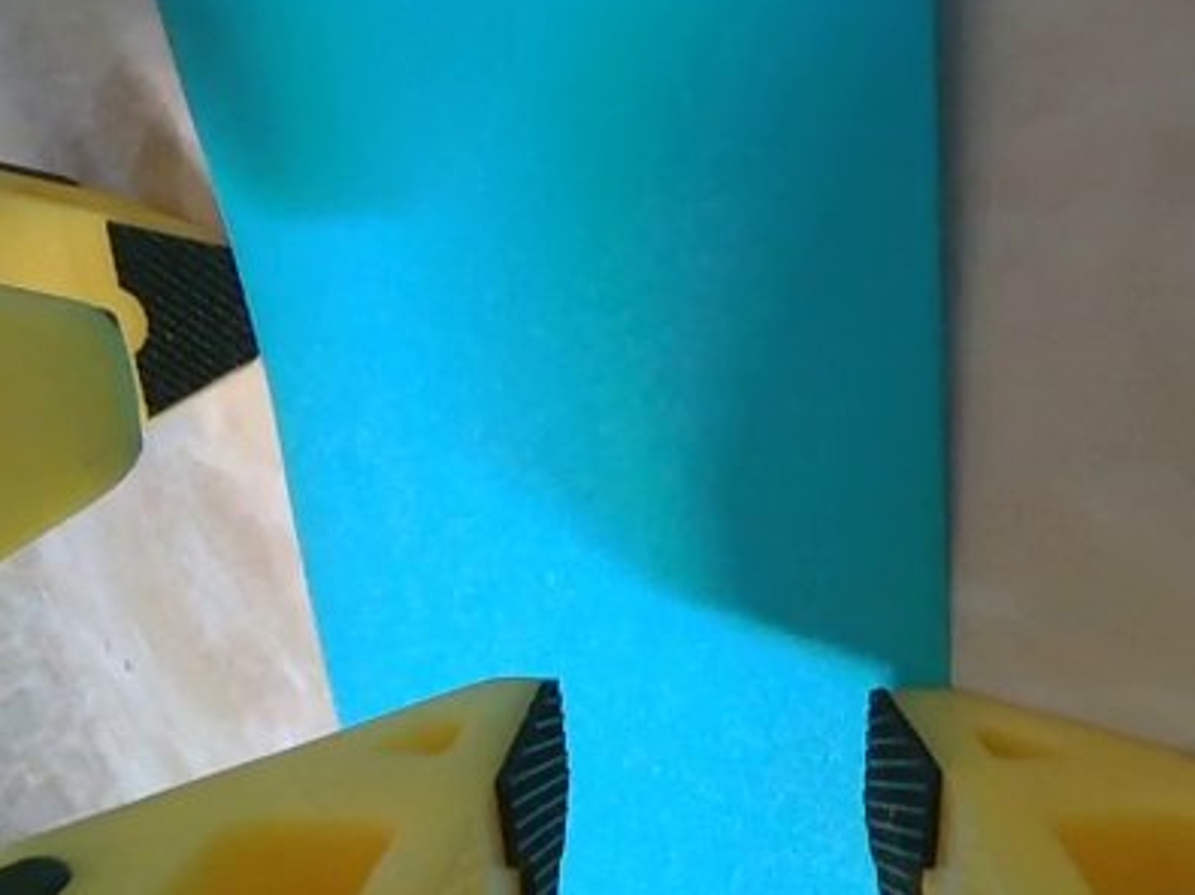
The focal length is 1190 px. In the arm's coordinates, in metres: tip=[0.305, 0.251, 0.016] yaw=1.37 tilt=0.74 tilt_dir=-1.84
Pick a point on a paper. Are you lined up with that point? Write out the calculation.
Paper: pixel (570, 1)
Spot straight below the gripper: (790, 683)
Offset right in the image ≈ -0.022 m
Offset up in the image ≈ 0.054 m
Image right, in the arm's axes = (cos(yaw), sin(yaw)) = (cos(1.37), sin(1.37)) = (0.199, 0.980)
Image up, in the arm's axes = (-sin(yaw), cos(yaw)) = (-0.980, 0.199)
Move = offset right * image right + offset up * image up = -0.022 * (0.199, 0.980) + 0.054 * (-0.980, 0.199) = (-0.057, -0.011) m
Goal = tip + move = (0.305, 0.251) + (-0.057, -0.011) = (0.248, 0.240) m
Length of the move = sqrt((-0.057)^2 + (-0.011)^2) = 0.058 m
Lined up (within 0.02 m)? 0.058 >= 0.02, so no
